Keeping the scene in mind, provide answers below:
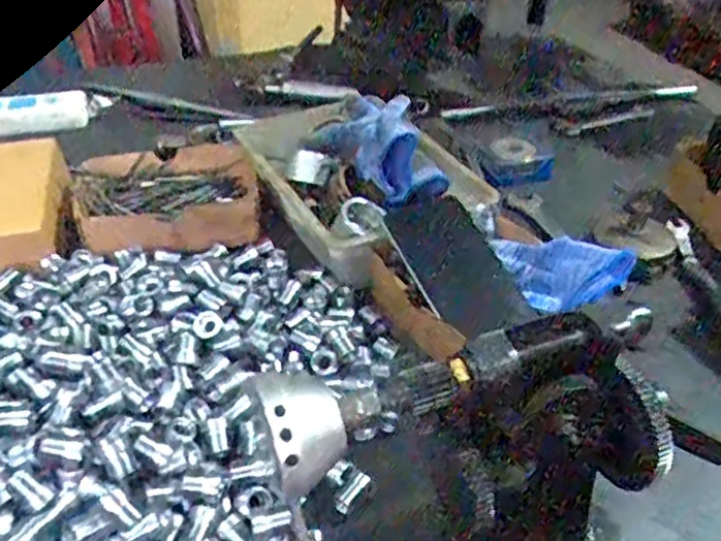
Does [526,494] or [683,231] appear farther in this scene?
[683,231]

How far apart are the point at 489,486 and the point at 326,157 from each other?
1.232 feet

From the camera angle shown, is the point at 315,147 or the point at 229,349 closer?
the point at 229,349

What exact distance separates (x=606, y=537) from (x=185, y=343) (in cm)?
31.1

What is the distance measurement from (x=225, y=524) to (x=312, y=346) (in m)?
0.154

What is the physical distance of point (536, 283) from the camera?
22.91 inches

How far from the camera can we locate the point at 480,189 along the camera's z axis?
0.630 metres

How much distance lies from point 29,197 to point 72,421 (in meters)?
0.286

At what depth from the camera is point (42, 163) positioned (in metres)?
0.670

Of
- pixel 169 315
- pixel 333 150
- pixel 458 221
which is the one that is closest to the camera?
pixel 169 315

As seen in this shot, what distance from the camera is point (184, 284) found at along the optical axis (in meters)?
0.580

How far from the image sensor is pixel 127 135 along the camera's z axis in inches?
34.75

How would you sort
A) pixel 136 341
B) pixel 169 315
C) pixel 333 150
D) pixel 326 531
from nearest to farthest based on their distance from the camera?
pixel 326 531, pixel 136 341, pixel 169 315, pixel 333 150

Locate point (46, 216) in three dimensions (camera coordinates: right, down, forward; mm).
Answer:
(-284, -49, 630)

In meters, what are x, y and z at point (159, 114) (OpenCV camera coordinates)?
(-0.264, -0.206, 0.911)

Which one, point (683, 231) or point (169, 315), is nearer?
point (169, 315)

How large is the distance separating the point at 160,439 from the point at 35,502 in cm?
7.9

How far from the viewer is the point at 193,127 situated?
2.892ft

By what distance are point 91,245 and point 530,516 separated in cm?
44.5

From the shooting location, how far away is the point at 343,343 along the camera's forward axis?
0.531 metres

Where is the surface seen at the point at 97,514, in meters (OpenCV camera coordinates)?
(-0.150, 0.139, 0.396)

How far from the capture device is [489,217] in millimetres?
617

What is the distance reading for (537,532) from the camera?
0.426 m
